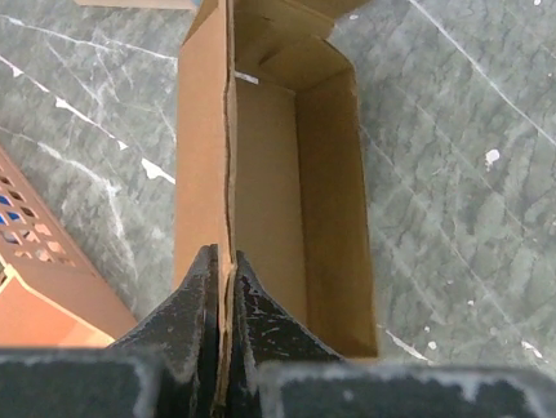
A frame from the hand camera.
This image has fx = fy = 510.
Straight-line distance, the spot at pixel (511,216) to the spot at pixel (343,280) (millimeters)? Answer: around 97 millimeters
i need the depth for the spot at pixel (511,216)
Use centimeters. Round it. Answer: around 29 centimeters
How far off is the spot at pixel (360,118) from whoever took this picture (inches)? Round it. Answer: around 13 inches
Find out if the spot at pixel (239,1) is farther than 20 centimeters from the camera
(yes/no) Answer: yes
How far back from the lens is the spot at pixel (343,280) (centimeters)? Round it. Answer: around 30 centimeters
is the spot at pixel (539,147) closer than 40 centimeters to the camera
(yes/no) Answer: yes
